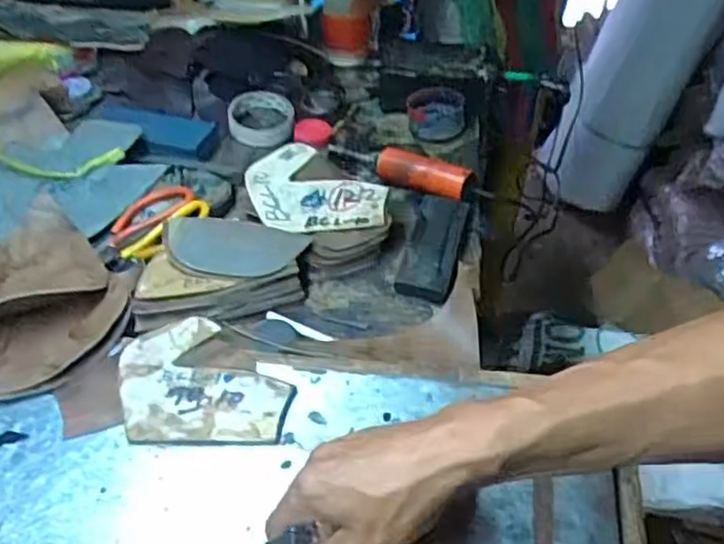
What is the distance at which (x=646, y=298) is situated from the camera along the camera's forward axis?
64.66 inches

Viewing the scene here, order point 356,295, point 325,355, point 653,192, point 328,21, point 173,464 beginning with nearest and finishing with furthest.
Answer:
point 173,464 → point 325,355 → point 356,295 → point 328,21 → point 653,192

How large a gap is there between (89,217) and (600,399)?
1.799 ft

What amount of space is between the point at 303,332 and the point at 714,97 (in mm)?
1614

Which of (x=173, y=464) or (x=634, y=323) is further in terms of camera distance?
(x=634, y=323)

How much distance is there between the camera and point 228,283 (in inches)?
24.68

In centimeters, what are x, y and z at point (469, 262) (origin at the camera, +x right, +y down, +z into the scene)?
(10.8, -0.9, 70.2)

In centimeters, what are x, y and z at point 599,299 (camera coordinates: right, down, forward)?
(56.4, 6.6, 165.1)

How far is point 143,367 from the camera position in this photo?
565 millimetres

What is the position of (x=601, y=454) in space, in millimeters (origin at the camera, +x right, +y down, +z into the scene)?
(126, 96, 366)

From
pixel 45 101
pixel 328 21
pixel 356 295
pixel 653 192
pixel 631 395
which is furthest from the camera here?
pixel 653 192

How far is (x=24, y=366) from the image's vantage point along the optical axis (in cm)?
56.9

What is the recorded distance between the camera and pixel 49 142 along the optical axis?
2.651ft

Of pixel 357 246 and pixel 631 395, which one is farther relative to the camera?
pixel 357 246

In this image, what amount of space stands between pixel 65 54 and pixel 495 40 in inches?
24.37

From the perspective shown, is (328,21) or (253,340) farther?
(328,21)

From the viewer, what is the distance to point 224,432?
0.521 metres

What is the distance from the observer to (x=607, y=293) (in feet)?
5.393

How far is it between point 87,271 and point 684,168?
165.4 cm

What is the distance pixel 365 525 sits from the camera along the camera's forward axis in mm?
378

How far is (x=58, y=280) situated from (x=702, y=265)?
1460 mm

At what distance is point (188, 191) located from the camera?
2.415 feet

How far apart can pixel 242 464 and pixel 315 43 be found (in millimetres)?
693
